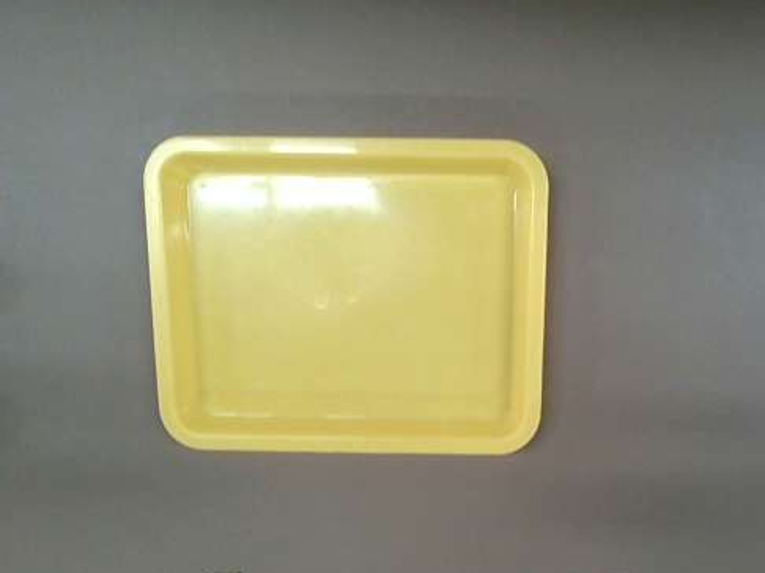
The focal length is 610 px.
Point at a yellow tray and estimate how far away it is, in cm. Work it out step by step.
Location: (348, 285)
Edges: (152, 293), (544, 297)
Apparent span = sqrt((544 - 152)^2 + (297 - 293)^2) = 392 px
Actual span: about 33.4 cm
Distance from the camera = focal length * actual span / apparent span = 610 * 33.4 / 392 = 52.0 cm
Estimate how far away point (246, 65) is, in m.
0.51
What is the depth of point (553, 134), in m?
0.52
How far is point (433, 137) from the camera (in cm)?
52.0
